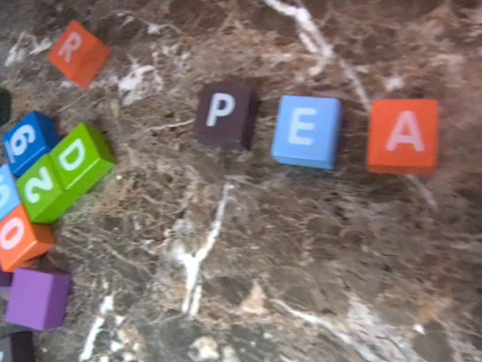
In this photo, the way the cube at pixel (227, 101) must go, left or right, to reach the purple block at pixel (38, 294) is left.
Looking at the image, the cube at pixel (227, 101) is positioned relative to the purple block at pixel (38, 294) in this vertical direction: up.
